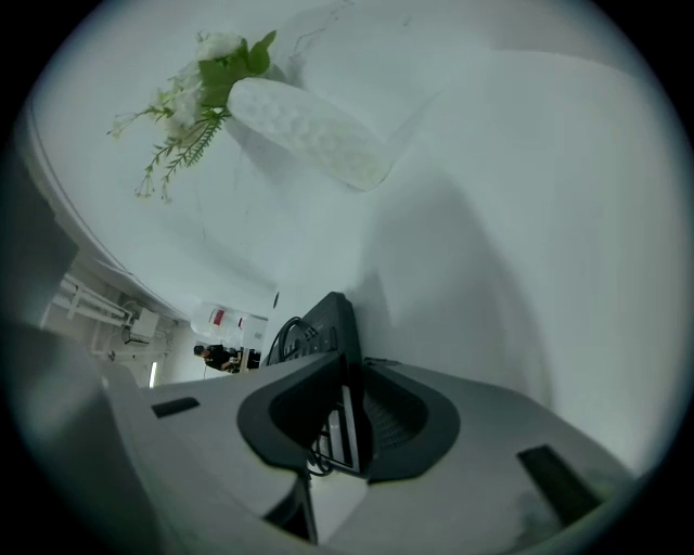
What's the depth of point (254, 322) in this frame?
1377 mm from the camera.
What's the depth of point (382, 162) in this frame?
166 mm from the camera.
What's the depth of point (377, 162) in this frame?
165 mm from the camera.
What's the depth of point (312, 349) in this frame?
135 mm from the camera.
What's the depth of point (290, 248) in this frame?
467 mm from the camera.
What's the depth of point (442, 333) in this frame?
84 mm from the camera.
